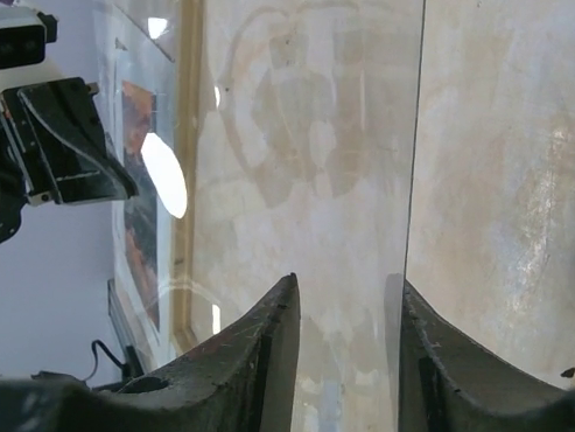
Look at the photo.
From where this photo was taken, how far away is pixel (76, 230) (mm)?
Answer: It's about 964 mm away.
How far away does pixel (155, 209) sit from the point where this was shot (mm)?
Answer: Pixel (155, 209) sits about 591 mm away.
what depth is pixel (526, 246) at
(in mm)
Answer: I'd say 152 mm.
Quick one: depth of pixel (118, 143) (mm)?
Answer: 776 mm.
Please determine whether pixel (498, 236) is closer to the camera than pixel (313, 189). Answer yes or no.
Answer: Yes
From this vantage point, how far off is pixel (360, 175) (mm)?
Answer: Approximately 232 mm.
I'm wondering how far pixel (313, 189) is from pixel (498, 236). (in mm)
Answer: Around 128 mm, point to point.
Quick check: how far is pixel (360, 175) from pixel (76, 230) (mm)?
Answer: Estimated: 840 mm.
